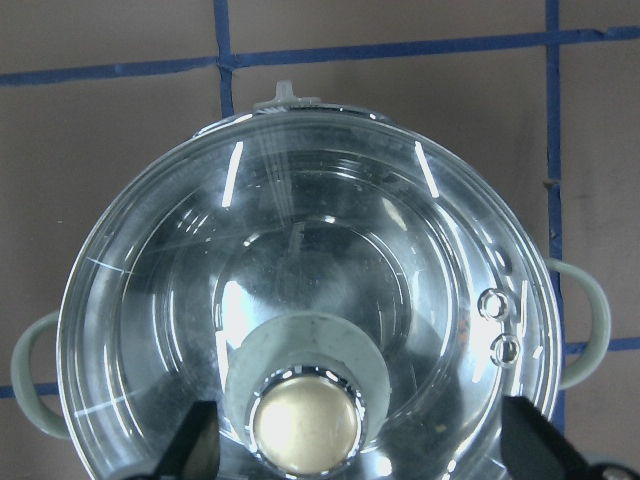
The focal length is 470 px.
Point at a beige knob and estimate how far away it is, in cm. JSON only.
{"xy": [305, 426], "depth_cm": 16.5}
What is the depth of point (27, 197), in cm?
35.0
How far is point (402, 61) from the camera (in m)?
0.34
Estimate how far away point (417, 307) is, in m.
0.27
